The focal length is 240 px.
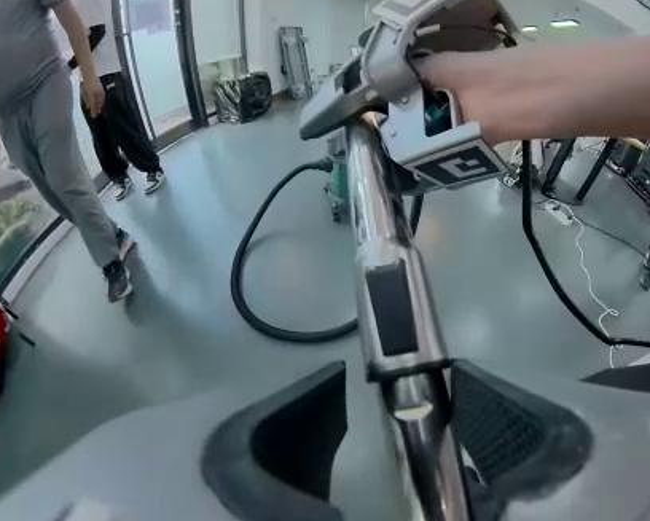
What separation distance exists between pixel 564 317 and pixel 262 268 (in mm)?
1473

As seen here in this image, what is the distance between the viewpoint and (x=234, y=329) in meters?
0.996

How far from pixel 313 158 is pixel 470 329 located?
5.634ft

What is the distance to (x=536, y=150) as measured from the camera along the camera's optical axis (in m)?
1.405

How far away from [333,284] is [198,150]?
2127 millimetres

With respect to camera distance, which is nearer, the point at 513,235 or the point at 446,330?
the point at 446,330

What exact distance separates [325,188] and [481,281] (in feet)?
3.518

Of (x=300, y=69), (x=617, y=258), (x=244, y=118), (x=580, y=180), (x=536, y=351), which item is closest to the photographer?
(x=536, y=351)

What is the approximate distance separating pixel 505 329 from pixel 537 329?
0.168 meters

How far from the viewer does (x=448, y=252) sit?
1.119 m

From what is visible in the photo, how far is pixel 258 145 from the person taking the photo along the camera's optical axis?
7.241 ft

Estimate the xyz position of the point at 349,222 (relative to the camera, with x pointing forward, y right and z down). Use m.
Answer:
(1.349, 0.134, -0.214)

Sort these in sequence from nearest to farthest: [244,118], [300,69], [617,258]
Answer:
[617,258] < [244,118] < [300,69]

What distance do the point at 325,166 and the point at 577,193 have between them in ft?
7.509

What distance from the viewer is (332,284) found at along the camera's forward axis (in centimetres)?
107.7

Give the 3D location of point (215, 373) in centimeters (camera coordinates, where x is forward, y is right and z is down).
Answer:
(88.5, -42.1, 41.5)

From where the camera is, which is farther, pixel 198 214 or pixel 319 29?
pixel 319 29

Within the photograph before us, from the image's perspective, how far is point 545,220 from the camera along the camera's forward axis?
1207mm

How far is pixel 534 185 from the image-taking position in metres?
1.486

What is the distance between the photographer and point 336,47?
14.519 ft

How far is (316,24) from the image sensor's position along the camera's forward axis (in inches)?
134.27

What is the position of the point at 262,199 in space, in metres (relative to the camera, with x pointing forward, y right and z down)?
(1.571, -0.412, -0.380)

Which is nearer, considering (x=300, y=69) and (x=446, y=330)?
(x=446, y=330)
